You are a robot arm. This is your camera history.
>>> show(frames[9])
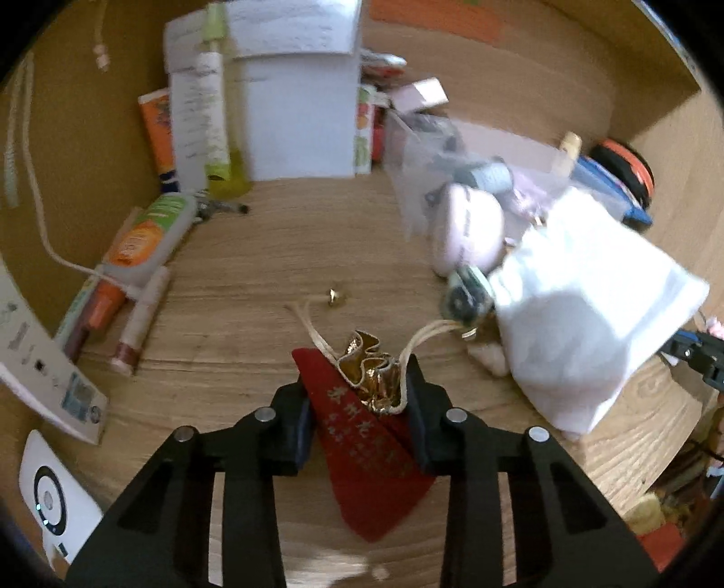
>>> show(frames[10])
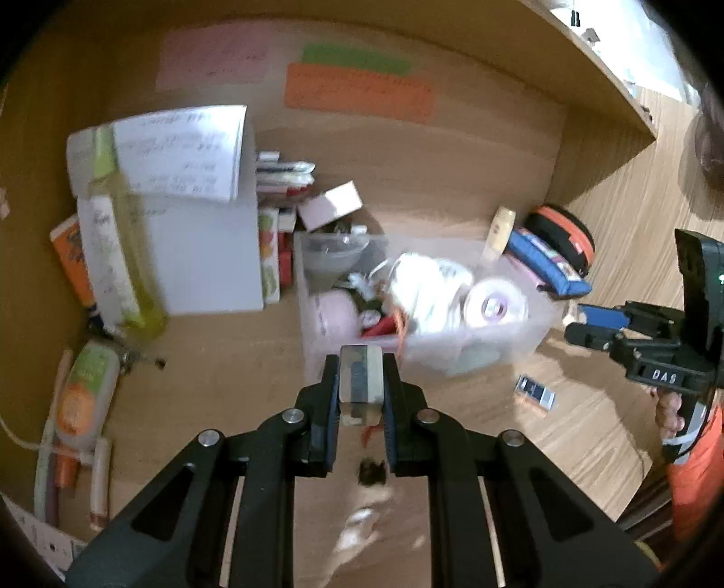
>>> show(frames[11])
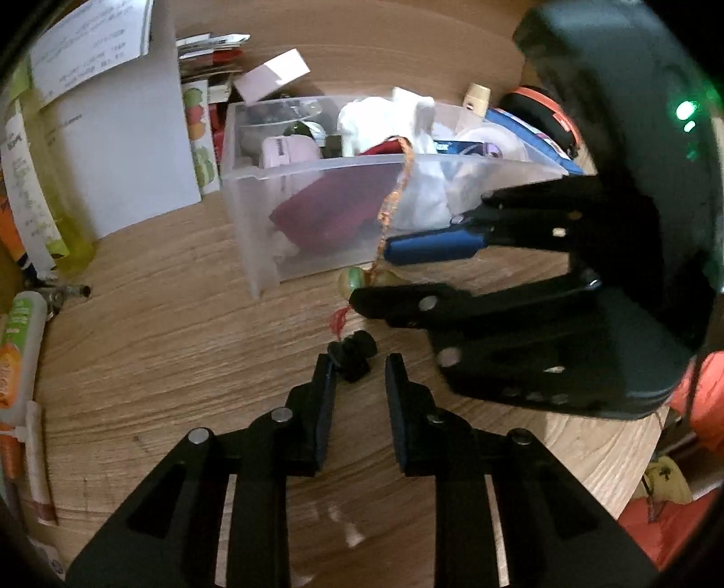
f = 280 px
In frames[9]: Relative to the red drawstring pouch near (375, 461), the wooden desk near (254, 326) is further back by 7 centimetres.
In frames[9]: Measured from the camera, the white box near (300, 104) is 24 centimetres away.
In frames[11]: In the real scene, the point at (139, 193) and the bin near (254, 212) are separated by 17 centimetres, point to point.
